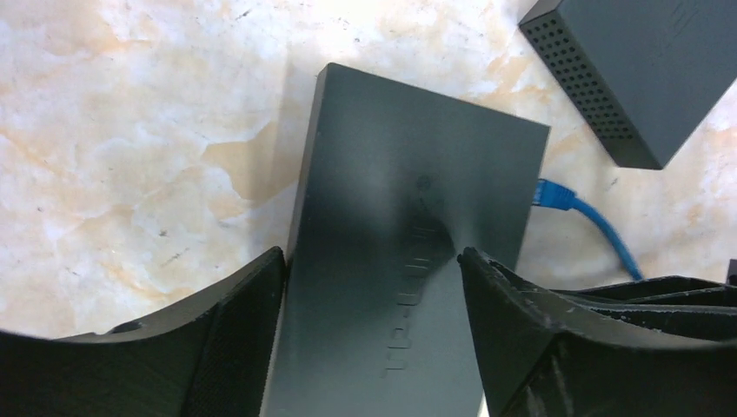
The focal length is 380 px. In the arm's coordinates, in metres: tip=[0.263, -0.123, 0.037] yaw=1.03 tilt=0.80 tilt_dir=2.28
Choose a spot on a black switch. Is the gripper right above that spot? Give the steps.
Black switch: pixel (391, 217)
Where the gripper would land: (374, 257)
Offset right in the picture ≈ 0.005 m
Offset up in the picture ≈ 0.016 m
Picture right, in the arm's axes = (cos(yaw), sin(yaw)) = (cos(1.03), sin(1.03)) = (0.515, 0.857)
Picture up, in the arm's axes = (-sin(yaw), cos(yaw)) = (-0.857, 0.515)
Move = offset right · picture right + offset up · picture up = 0.005 · (0.515, 0.857) + 0.016 · (-0.857, 0.515) = (-0.011, 0.013) m
New position = tip + move = (0.263, -0.123) + (-0.011, 0.013) = (0.252, -0.110) m
Distance to move = √((-0.011)² + 0.013²) = 0.017 m
Lined up (within 0.02 m)? 0.017 < 0.02, so yes
